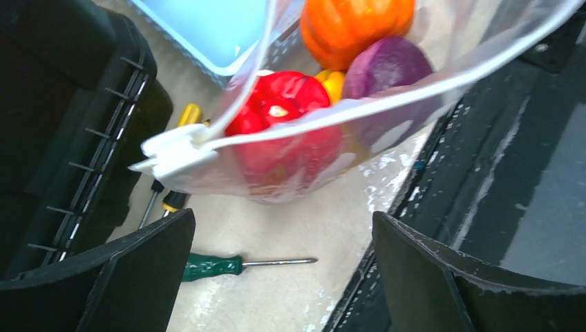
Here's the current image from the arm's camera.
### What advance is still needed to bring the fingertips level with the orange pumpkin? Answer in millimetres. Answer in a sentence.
The along-axis distance from the fingertips to the orange pumpkin works out to 119 millimeters.

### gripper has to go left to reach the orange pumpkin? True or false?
False

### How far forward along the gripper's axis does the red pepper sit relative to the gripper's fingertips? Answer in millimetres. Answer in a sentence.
The remaining forward travel before the fingers are even with the red pepper is 68 millimeters.

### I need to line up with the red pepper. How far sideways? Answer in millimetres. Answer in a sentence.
To line the gripper up with the red pepper, it needs to move 3 millimeters right.

